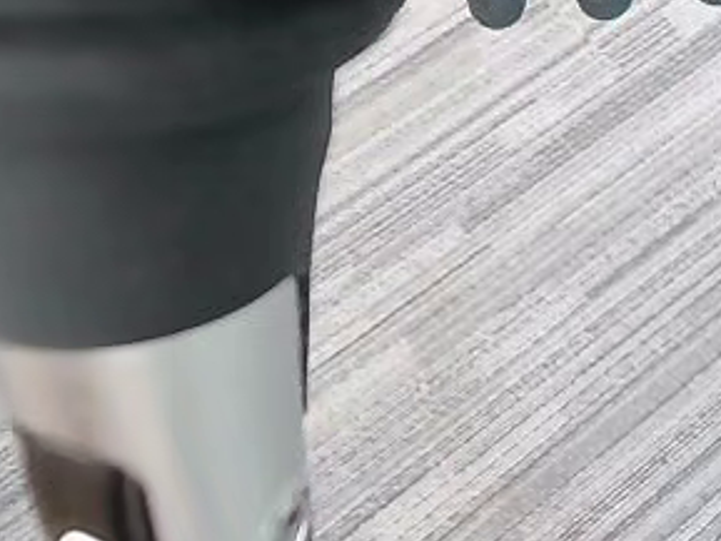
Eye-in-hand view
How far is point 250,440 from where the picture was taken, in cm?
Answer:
7.4 centimeters
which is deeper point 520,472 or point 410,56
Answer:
Point 410,56
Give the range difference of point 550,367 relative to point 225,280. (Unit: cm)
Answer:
52.2 centimeters
